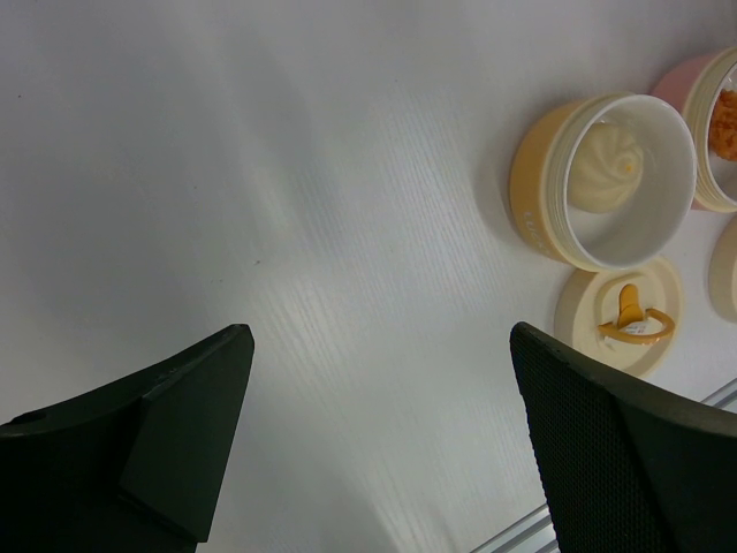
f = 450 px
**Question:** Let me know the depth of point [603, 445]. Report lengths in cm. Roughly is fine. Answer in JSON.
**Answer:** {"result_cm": 9}

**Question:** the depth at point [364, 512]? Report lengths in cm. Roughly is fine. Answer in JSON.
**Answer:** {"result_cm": 33}

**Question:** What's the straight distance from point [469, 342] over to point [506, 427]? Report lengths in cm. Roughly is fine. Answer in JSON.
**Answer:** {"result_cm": 9}

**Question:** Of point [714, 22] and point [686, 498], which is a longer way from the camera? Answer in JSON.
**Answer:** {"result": "point [714, 22]"}

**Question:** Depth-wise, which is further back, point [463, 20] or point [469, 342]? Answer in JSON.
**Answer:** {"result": "point [469, 342]"}

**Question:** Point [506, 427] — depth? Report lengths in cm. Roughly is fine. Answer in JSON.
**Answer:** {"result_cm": 36}

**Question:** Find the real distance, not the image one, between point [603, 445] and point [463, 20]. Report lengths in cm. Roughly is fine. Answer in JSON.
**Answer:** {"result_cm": 27}

